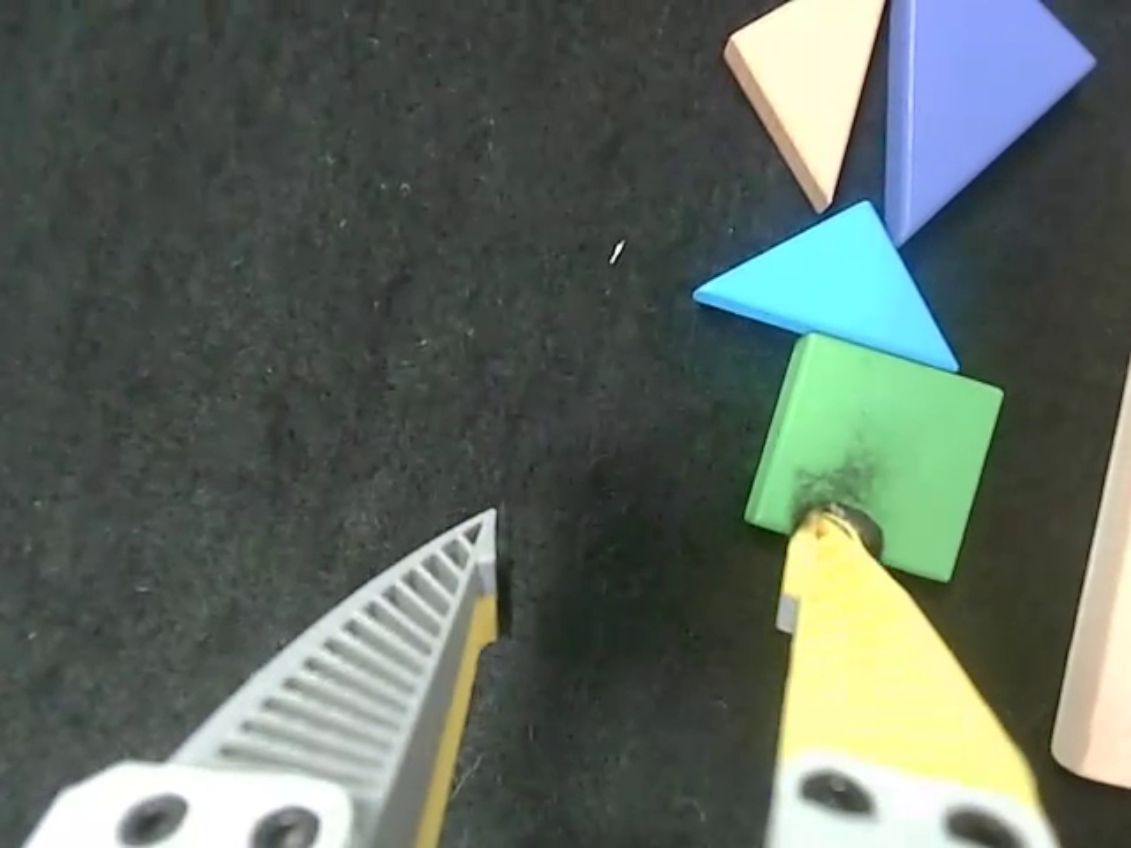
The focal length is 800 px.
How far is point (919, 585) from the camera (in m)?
0.143
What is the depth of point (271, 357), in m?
0.146
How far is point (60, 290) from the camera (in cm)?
14.7
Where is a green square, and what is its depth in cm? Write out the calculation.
Location: (880, 449)
Endpoints: (771, 424), (978, 486)
Span in pixels = √((978 - 771)² + (486 - 424)²) = 216 px
True span ≈ 3.5 cm
Depth = focal length · true span / span in pixels = 800 · 3.5 / 216 = 13.0 cm
